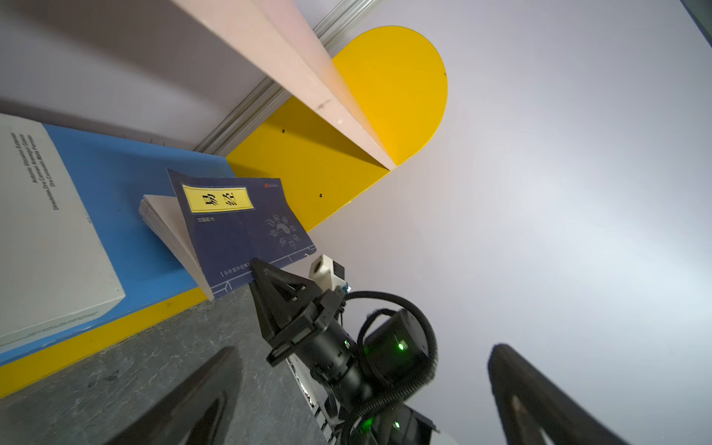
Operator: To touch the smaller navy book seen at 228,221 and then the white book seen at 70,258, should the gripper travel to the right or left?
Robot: Left.
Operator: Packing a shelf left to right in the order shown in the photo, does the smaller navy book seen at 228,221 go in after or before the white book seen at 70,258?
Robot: After.
